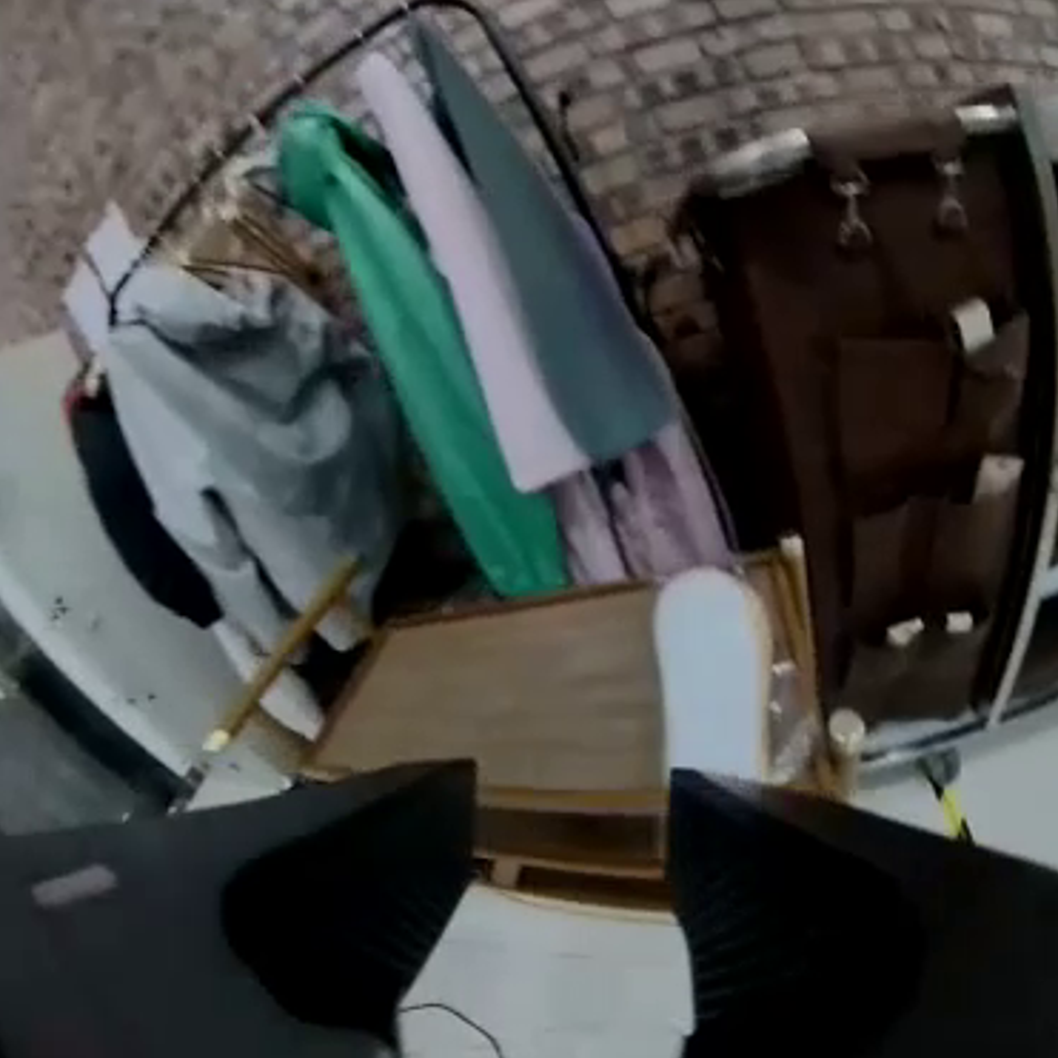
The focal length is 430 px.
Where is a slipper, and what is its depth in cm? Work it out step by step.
Pixel: (708, 677)
Edge pixels: (660, 674), (771, 674)
Span in the image = 771 - 660 = 111 px
Physical span ≈ 10.2 cm
Distance from the camera = focal length * physical span / span in the image = 430 * 10.2 / 111 = 39.5 cm
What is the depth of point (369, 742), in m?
0.516
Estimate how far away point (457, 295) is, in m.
0.393
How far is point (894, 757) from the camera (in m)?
0.674
